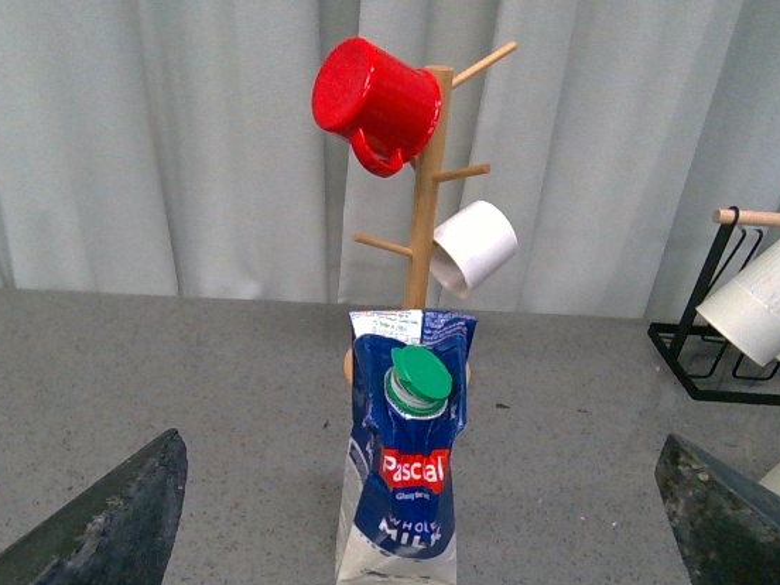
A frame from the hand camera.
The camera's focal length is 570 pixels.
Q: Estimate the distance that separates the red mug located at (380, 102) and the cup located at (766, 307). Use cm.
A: 40.0 cm
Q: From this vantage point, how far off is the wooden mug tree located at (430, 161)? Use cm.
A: 45.4 cm
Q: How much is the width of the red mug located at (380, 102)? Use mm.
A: 93 mm
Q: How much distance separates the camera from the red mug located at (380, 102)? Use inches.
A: 15.0 in
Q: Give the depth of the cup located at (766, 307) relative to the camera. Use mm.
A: 510 mm
